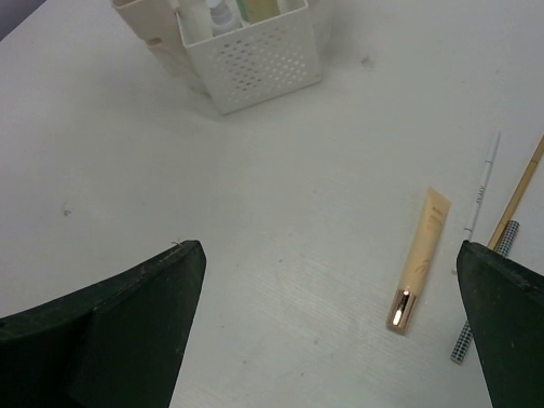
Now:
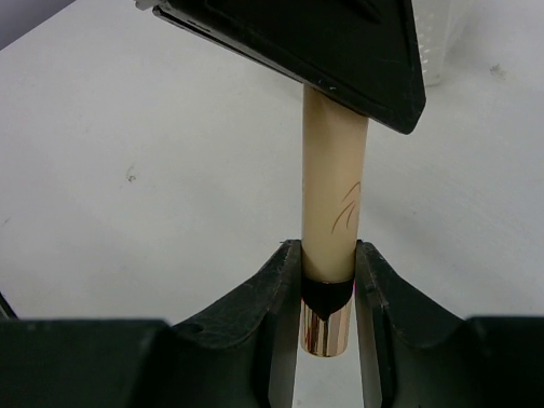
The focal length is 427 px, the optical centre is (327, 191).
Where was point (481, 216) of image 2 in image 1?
[368, 183]
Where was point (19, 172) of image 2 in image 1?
out of view
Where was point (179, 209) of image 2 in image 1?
[115, 231]
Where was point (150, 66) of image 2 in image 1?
[64, 110]
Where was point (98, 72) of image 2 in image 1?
[14, 125]
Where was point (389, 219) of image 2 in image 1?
[295, 201]
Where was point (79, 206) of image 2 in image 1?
[21, 248]
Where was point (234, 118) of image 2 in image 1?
[150, 143]
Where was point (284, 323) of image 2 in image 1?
on the gripper
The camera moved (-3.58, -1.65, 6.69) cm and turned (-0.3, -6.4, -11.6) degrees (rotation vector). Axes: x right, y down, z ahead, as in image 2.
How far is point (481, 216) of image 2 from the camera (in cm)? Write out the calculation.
In image 1: (368, 183)
Lens distortion: small
Without the rotation = (368, 183) rotated by (0.3, 6.4, 11.6) degrees = (418, 194)
Shift in x = 418 - 481 = -63 px
Pixels from centre = 418 - 327 = 91 px
Depth = (focal length · move right - pixels from centre · move ahead) / shift = (427 · (-3.58) - 91 · 6.69) / (-63) = (-1528.66 - 608.79) / (-63) = -2137.45 / (-63) = 33.9 cm
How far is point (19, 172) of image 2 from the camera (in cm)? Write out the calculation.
In image 1: out of view, so can't triangulate
Depth by eye ≈ 40.7 cm
